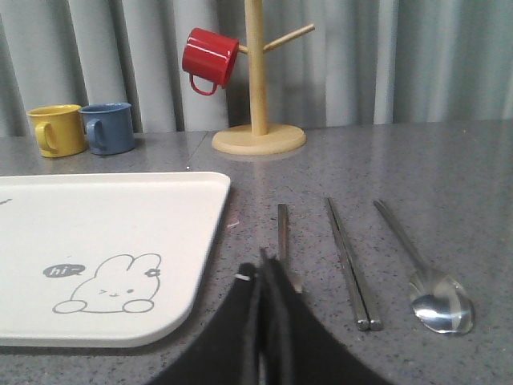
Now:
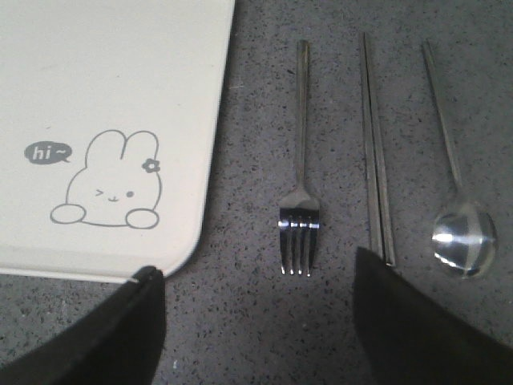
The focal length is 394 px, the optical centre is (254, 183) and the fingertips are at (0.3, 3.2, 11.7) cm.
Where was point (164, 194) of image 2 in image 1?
[161, 289]
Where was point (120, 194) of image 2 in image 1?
[121, 291]
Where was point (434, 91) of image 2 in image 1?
[390, 222]
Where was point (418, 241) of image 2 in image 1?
[399, 310]
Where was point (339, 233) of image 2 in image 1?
[324, 308]
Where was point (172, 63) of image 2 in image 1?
[179, 218]
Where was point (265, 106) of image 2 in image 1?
[253, 236]
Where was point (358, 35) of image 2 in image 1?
[324, 199]
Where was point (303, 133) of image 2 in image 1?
[285, 248]
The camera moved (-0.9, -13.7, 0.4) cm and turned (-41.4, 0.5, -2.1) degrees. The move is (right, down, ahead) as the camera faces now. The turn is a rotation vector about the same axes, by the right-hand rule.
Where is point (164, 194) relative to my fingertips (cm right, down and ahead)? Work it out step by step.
In image 1: (161, 289)
Lens distortion: small
Corrected for the turn = (161, 289) rotated by (41.4, -0.5, 2.1) degrees = (151, -16)
Disparity in y = -16 - 194 = -210 px
Pixels from centre = -16 - 183 = -199 px
Depth = (focal length * move down - pixels from centre * move ahead) / disparity = (394 * (-13.7) - (-199) * 0.4) / (-210) = (-5397.8 - (-79.6)) / (-210) = -5318.2 / (-210) = 25.3 cm
Right of the camera = (x - centre x) * depth / focal length = (164 - 254) * 25.3 / 394 = -5.8 cm
Down from the camera = (y - centre y) * depth / focal length = (194 - 183) * 25.3 / 394 = 0.7 cm
From the fingertips = (right, down, depth) - fingertips = (-5.8, 0.7, 25.3) - (0.3, 3.2, 11.7) = (-6.1, -2.5, 13.6) cm
Between the fingers? no
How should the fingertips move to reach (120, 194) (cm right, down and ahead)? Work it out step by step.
In image 1: (121, 291)
Lens distortion: small
Corrected for the turn = (121, 291) rotated by (41.4, -0.5, 2.1) degrees = (108, -16)
Disparity in y = -16 - 194 = -210 px
Pixels from centre = -16 - 183 = -199 px
Depth = (focal length * move down - pixels from centre * move ahead) / disparity = (394 * (-13.7) - (-199) * 0.4) / (-210) = (-5397.8 - (-79.6)) / (-210) = -5318.2 / (-210) = 25.3 cm
Right of the camera = (x - centre x) * depth / focal length = (120 - 254) * 25.3 / 394 = -8.6 cm
Down from the camera = (y - centre y) * depth / focal length = (194 - 183) * 25.3 / 394 = 0.7 cm
From the fingertips = (right, down, depth) - fingertips = (-8.6, 0.7, 25.3) - (0.3, 3.2, 11.7) = (-8.9, -2.5, 13.6) cm
Between the fingers? no
